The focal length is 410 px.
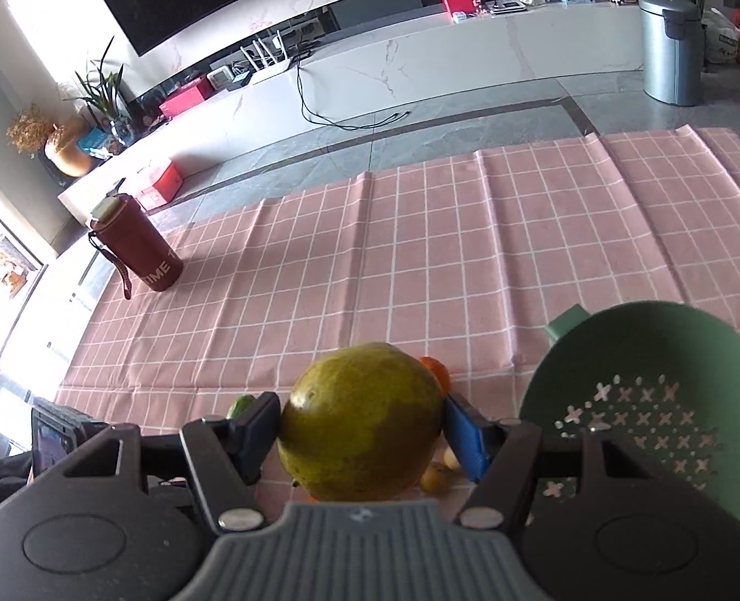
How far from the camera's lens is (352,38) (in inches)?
59.04

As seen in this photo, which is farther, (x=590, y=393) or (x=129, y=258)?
(x=129, y=258)

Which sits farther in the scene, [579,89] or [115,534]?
[579,89]

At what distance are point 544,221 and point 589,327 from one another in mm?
203

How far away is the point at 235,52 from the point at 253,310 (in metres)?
1.699

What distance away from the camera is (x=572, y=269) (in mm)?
370

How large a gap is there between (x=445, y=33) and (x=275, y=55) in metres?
0.761

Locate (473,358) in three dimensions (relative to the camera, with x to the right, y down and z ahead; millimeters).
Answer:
(91, 50, 350)

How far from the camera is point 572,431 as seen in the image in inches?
11.00

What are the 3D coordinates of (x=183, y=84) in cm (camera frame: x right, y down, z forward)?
(-95.6, -111.8, 174.0)

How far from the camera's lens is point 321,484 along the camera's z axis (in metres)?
0.117

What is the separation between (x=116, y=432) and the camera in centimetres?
7.7

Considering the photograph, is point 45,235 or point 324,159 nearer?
point 324,159

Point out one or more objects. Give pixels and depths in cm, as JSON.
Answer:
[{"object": "green colander", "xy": [660, 412], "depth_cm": 25.7}, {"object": "large yellow-green fruit", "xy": [364, 427], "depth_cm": 11.8}]

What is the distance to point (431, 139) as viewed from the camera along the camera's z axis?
1.336m

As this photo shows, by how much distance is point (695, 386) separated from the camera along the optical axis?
0.236 m

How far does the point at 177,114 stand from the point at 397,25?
1137 mm

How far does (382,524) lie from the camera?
0.055 metres
